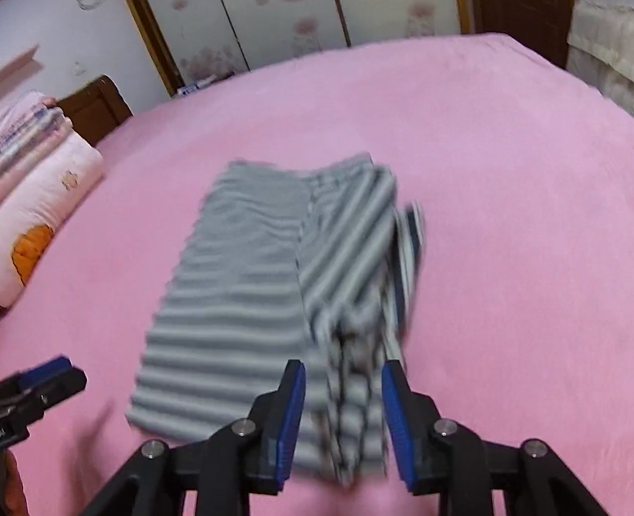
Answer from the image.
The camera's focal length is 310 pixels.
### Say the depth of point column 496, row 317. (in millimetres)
197 millimetres

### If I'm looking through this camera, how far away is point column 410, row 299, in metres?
0.224 metres

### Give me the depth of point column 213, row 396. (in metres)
0.202 metres

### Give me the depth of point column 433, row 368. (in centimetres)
18.9 centimetres

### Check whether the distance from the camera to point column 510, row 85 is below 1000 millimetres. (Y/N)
Y

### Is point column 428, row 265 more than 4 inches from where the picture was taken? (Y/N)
Y

